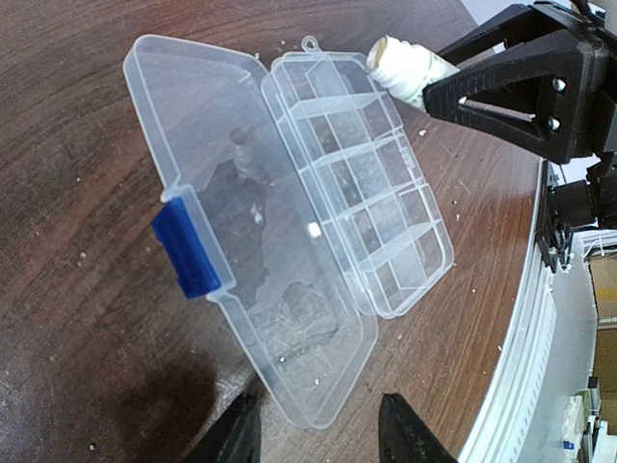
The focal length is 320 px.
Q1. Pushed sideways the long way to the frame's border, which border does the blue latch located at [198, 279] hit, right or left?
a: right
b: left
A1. a

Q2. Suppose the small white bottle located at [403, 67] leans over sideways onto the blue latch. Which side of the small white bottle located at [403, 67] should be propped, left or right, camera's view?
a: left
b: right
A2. a

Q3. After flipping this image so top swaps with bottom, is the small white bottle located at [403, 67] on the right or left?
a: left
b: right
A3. b

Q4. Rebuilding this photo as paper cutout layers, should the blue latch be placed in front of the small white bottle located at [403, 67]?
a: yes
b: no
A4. a

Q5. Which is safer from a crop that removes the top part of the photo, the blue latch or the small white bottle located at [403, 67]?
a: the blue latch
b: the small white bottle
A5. a

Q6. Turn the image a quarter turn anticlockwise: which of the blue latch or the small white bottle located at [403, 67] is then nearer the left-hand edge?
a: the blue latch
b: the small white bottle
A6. b

